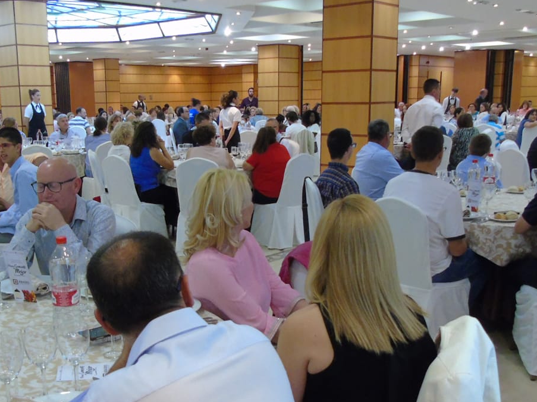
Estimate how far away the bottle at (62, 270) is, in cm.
217.7
